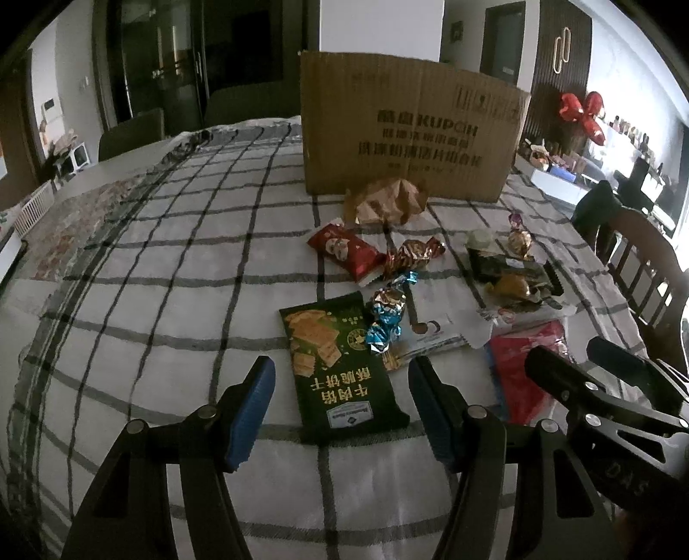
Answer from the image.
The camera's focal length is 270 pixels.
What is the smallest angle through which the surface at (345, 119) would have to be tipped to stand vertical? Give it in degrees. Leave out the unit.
2

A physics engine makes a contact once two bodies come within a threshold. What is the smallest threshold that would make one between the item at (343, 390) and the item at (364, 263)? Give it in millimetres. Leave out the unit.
13

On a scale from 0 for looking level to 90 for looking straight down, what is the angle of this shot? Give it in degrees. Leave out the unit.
46

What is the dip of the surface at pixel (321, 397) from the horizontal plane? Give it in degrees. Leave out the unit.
4

